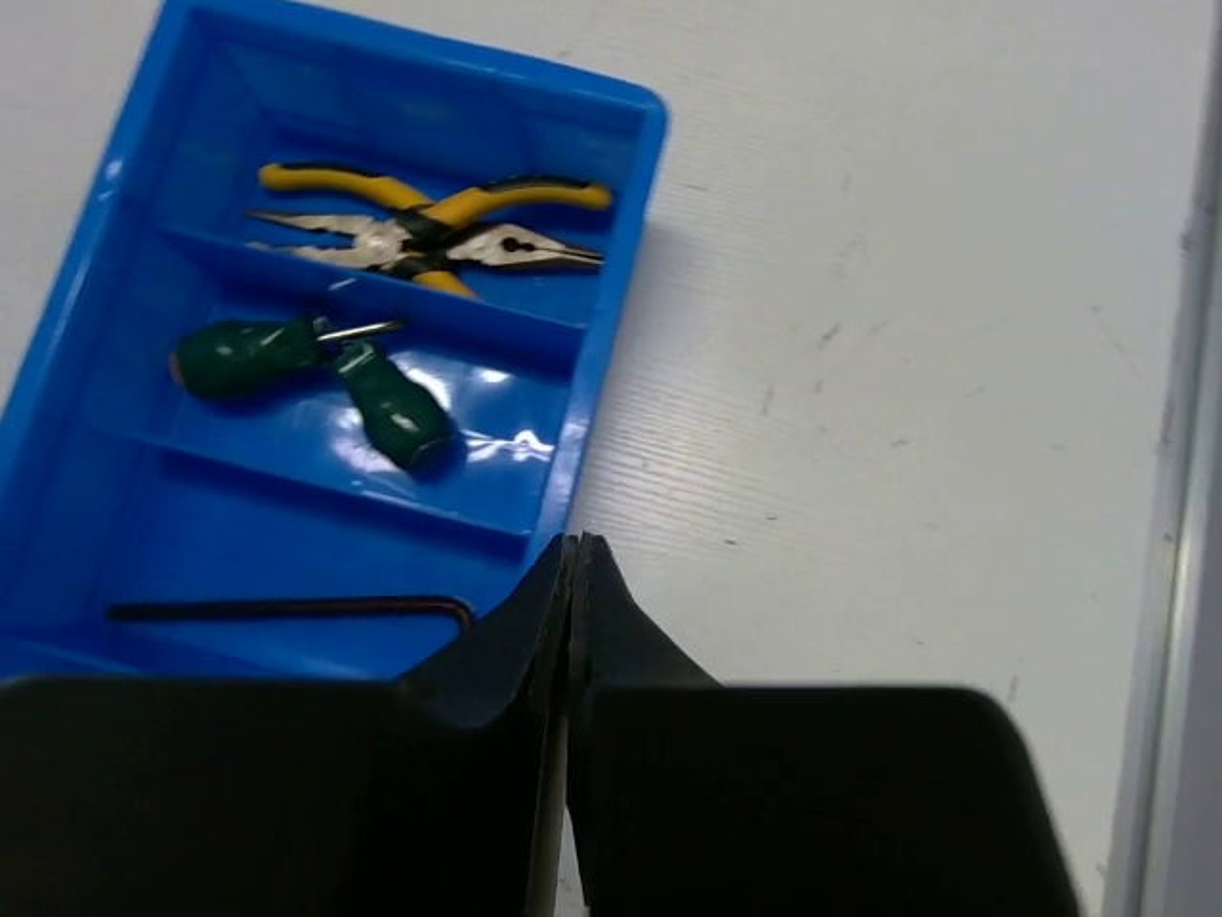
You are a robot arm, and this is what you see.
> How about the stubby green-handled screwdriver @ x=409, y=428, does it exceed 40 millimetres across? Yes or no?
No.
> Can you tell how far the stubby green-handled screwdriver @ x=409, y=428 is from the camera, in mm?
About 306 millimetres.
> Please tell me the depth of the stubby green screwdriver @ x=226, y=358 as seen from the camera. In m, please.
About 0.309 metres.
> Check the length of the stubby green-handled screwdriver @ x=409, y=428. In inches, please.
About 2.4 inches.
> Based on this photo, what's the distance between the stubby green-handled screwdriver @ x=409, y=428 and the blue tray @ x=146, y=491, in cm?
About 12.5 centimetres.
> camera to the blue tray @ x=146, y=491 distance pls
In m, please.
About 0.324 metres.
